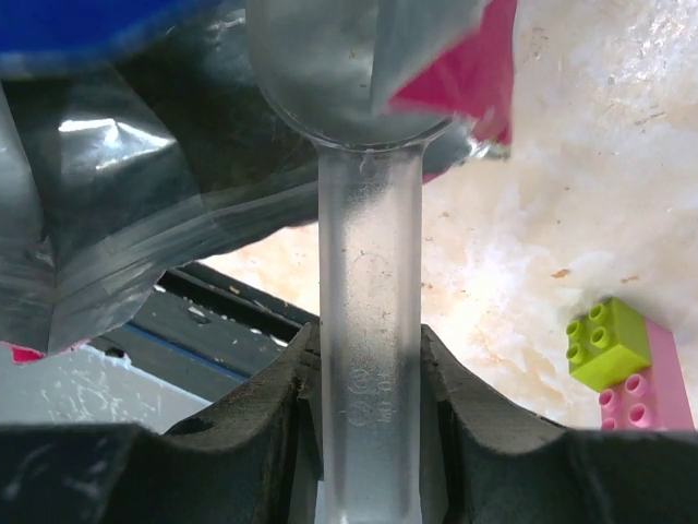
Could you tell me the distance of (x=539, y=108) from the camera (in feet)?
0.59

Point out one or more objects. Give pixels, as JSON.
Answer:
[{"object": "clear plastic scoop", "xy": [371, 251]}]

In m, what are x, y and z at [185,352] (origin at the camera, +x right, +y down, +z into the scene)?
(-0.126, 0.070, 0.377)

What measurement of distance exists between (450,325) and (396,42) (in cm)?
19.9

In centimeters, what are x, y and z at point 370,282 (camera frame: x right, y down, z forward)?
(0.5, 0.5, 10.8)

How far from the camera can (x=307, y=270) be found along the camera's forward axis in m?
0.28

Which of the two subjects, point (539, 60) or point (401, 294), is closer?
point (401, 294)

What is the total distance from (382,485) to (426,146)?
3.22 inches

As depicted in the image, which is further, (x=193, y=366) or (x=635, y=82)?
(x=193, y=366)

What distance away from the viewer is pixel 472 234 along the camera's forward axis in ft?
0.74

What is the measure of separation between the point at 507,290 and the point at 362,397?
6.03 inches

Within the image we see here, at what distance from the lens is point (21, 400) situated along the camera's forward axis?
1.812 ft

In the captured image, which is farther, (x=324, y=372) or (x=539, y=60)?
(x=539, y=60)

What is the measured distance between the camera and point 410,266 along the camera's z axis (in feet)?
0.36

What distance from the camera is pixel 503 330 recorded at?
0.26 metres

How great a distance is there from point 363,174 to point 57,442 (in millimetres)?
81

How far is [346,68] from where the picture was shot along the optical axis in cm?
10.0

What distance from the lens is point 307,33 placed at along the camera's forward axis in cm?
10.0
